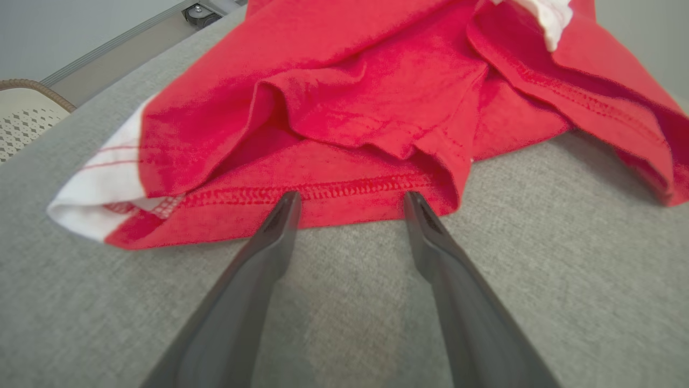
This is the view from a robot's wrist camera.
What is the depth value of the spot at pixel (344, 182)? Answer in millimetres.
99 mm

How far is the spot at pixel (208, 124) from me, looking through this camera? Answer in millimetres.
99 mm

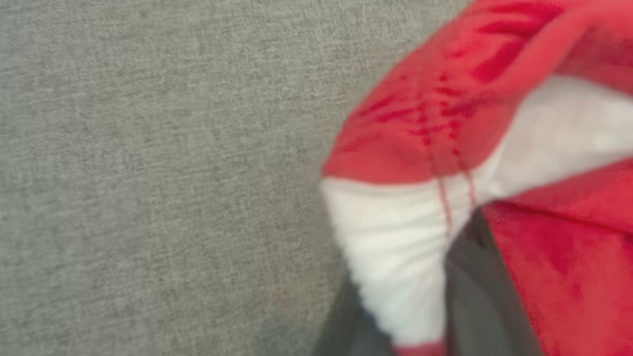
What is the depth value of the spot at pixel (188, 97)? Answer in millimetres.
152 mm

How far is the spot at pixel (343, 40) from me, looking through this camera? Answer in millimetres.
155 mm

